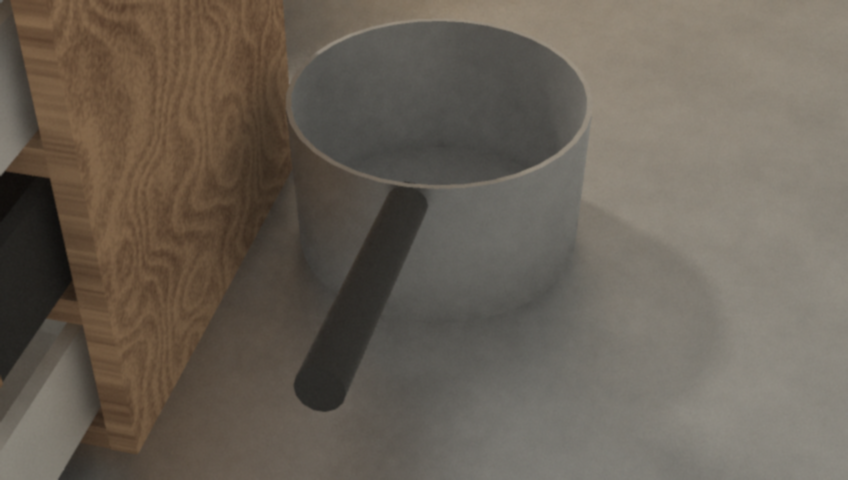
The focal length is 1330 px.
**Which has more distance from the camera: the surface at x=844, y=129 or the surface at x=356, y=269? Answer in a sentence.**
Of the surface at x=356, y=269 and the surface at x=844, y=129, the one farther from the camera is the surface at x=844, y=129.

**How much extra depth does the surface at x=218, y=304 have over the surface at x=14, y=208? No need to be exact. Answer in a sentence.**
Compared with the surface at x=14, y=208, the surface at x=218, y=304 is farther from the lens by 182 millimeters.

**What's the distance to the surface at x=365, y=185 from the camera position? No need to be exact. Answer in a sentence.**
From where the picture was taken, the surface at x=365, y=185 is about 683 millimeters away.

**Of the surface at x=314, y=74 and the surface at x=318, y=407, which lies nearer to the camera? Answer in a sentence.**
Comparing the surface at x=314, y=74 with the surface at x=318, y=407, the nearer to the camera is the surface at x=318, y=407.

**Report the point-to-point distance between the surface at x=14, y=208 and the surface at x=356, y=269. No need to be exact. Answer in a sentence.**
The Euclidean distance from the surface at x=14, y=208 to the surface at x=356, y=269 measures 151 millimeters.

